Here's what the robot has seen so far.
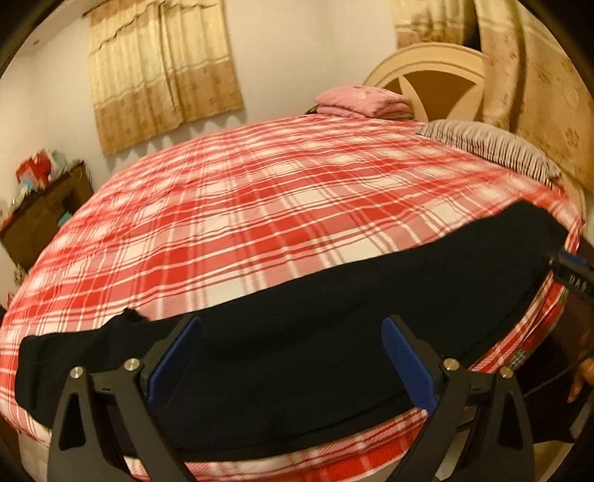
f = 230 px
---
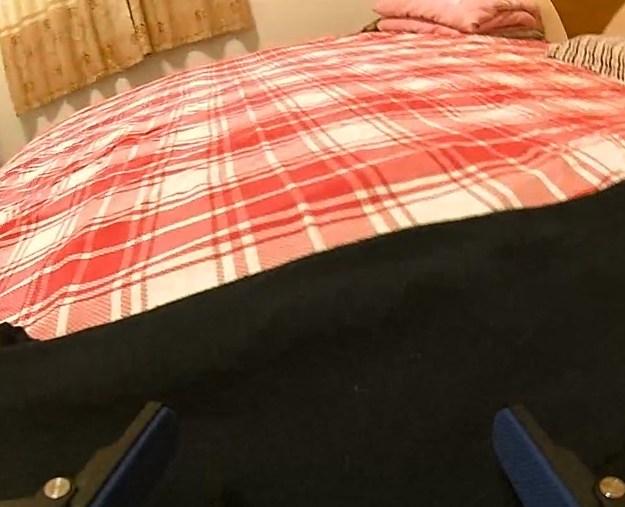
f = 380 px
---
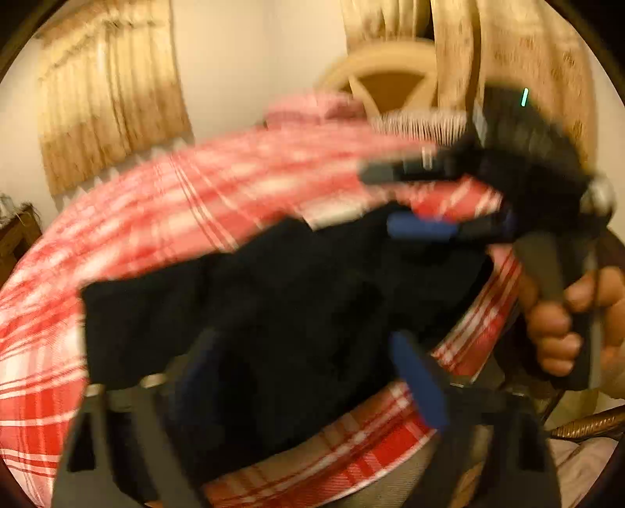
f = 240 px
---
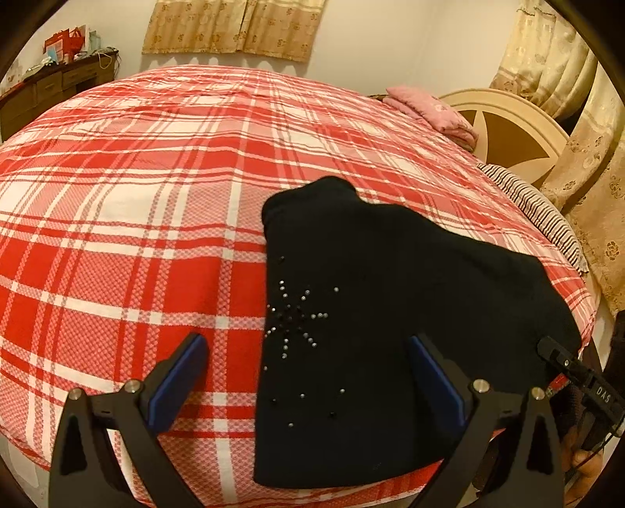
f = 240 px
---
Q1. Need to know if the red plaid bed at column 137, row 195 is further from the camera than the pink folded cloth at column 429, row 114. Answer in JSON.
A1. {"value": false}

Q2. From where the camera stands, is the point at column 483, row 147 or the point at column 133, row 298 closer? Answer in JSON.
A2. {"value": "point at column 133, row 298"}

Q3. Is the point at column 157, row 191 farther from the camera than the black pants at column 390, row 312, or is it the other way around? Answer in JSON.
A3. {"value": "point at column 157, row 191"}

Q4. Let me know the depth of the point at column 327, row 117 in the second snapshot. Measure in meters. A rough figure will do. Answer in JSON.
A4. {"value_m": 0.41}

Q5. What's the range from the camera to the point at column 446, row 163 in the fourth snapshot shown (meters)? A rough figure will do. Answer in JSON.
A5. {"value_m": 0.50}

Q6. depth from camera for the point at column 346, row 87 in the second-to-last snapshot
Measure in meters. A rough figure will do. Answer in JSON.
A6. {"value_m": 1.27}

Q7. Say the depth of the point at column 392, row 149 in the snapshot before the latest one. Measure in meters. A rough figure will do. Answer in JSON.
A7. {"value_m": 0.58}

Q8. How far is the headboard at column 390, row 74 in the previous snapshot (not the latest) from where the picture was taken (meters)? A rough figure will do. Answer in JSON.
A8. {"value_m": 0.97}

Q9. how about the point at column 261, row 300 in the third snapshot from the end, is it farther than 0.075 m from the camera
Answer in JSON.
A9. {"value": true}

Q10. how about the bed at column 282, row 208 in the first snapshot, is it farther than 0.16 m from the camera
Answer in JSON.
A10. {"value": true}

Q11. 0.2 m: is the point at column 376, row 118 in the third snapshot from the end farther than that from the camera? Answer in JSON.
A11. {"value": true}

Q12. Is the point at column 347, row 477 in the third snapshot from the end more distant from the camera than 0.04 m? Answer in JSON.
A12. {"value": true}

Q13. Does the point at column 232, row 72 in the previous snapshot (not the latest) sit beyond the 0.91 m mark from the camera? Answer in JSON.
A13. {"value": true}

